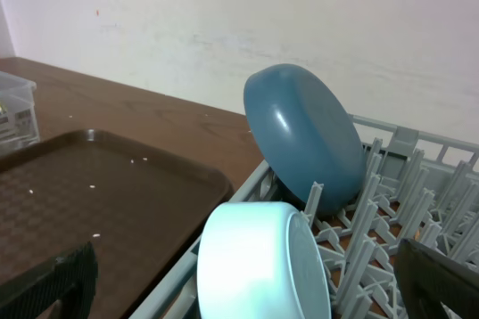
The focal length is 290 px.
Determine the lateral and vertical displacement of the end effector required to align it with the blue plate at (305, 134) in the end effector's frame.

You'd move 5.6 centimeters to the right and 2.6 centimeters down.

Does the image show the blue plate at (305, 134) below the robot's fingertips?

No.

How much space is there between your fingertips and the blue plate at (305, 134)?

About 21.1 centimeters straight-line.

